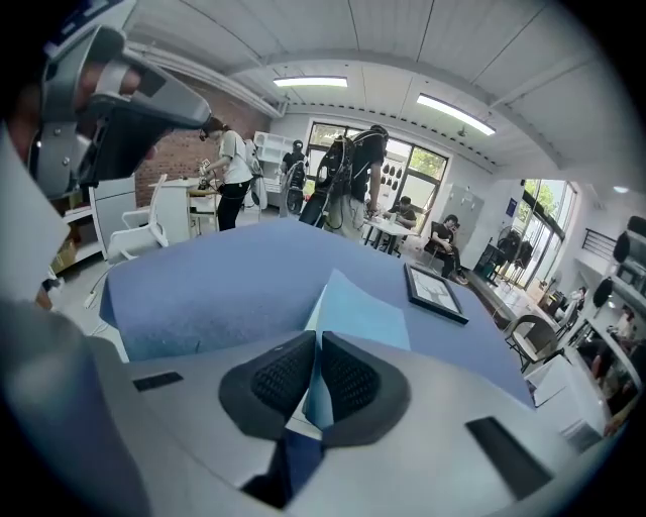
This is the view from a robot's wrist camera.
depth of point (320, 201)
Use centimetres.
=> Looks like 119.3 centimetres.
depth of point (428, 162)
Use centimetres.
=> Looks like 306.3 centimetres.
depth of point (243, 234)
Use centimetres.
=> Looks like 40.5 centimetres.
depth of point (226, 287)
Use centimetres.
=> Looks like 22.8 centimetres.
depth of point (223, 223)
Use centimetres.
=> Looks like 160.9 centimetres.
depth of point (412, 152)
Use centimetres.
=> Looks like 310.2 centimetres.
